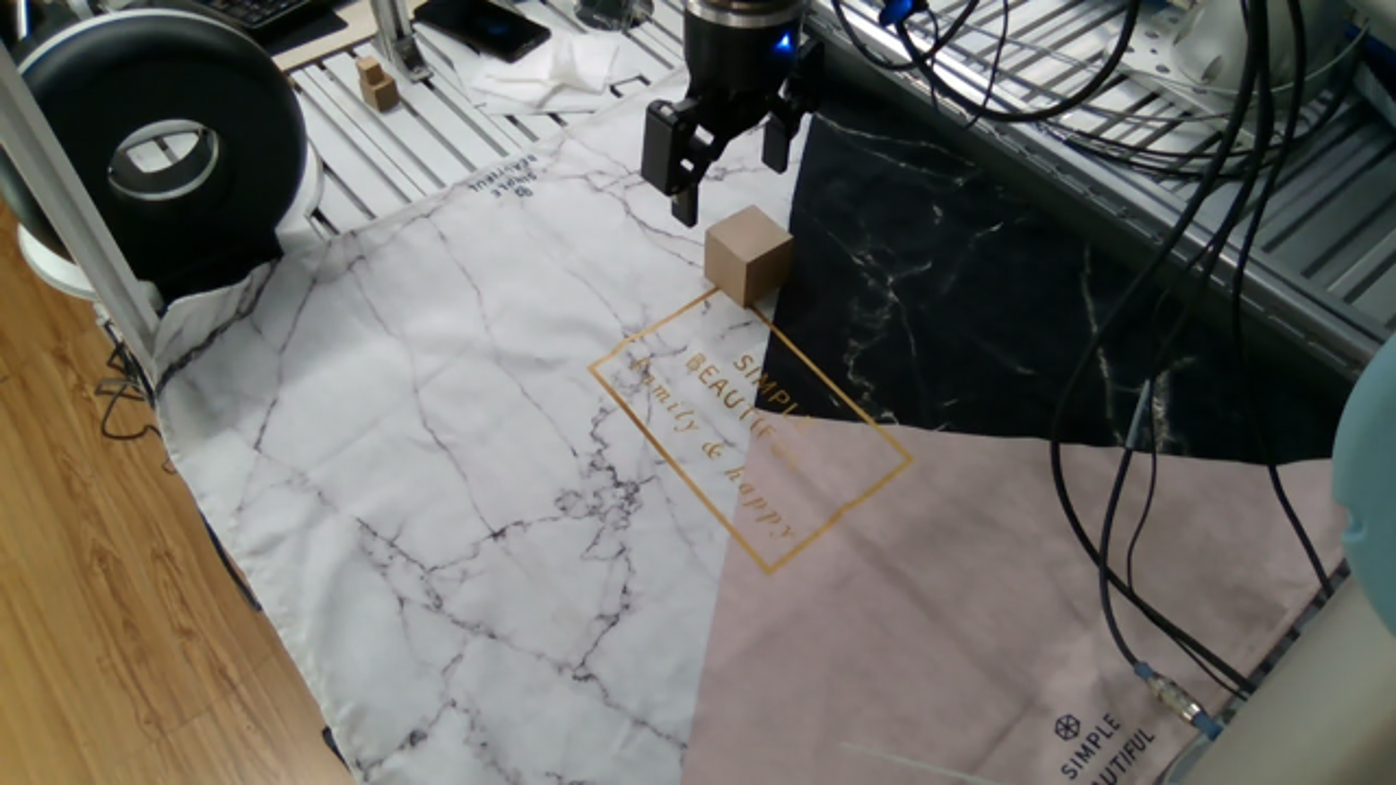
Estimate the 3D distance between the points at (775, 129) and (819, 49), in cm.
7.0
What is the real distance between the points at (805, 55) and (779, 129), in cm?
6.0
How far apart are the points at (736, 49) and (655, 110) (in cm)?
6.5
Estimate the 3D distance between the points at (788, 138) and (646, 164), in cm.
12.2
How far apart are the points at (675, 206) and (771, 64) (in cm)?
12.6
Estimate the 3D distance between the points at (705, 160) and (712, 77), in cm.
6.3
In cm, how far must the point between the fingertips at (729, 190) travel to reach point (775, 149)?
4.7
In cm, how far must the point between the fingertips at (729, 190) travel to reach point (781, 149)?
4.9
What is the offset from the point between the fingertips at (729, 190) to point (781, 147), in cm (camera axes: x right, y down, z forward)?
3.8, -3.1, -0.3
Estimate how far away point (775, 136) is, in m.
0.742
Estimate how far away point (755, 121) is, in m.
0.694
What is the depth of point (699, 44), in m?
0.623
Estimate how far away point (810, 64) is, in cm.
69.5
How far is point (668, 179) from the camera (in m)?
0.667
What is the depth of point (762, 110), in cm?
69.1
